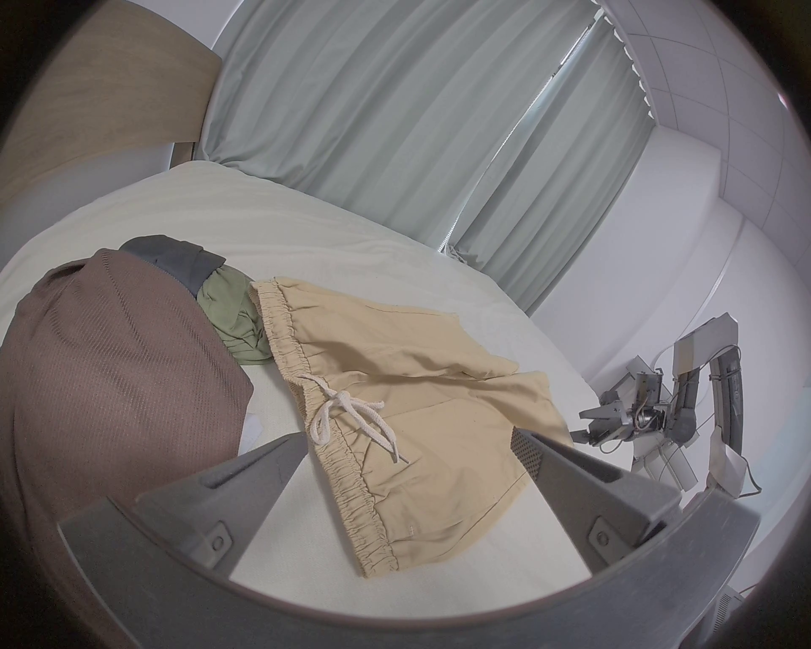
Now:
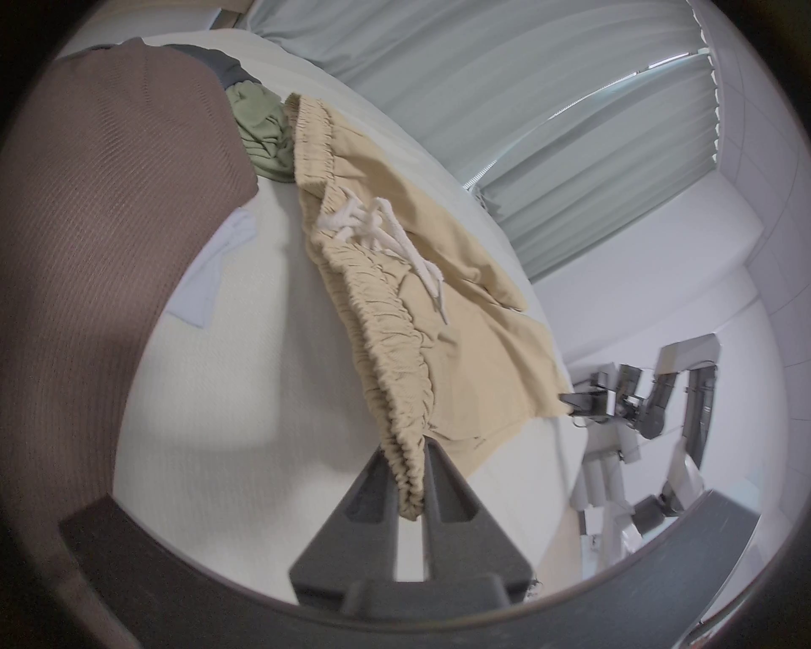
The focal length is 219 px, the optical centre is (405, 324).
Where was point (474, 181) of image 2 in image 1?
[445, 242]
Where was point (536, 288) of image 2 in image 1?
[536, 318]
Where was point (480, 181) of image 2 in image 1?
[450, 240]
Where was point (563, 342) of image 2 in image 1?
[582, 355]
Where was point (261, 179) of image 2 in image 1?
[252, 371]
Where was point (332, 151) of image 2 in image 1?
[297, 340]
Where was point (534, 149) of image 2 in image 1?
[489, 193]
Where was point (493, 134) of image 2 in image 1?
[447, 195]
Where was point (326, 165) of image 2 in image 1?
[298, 353]
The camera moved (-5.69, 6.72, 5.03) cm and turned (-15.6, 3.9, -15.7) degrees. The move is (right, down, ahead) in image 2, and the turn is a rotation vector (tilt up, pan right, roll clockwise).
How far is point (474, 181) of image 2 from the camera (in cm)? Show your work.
In image 1: (445, 242)
Lens distortion: too large to triangulate
Estimated depth ≈ 114.5 cm
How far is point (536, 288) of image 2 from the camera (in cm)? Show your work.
In image 1: (536, 318)
Lens distortion: too large to triangulate
Estimated depth ≈ 201.1 cm
